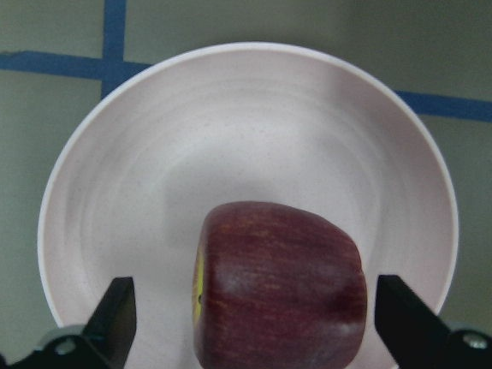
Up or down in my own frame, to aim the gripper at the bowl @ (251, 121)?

up

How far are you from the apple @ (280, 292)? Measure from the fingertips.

2.4 centimeters

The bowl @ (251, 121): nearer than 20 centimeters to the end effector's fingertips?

yes

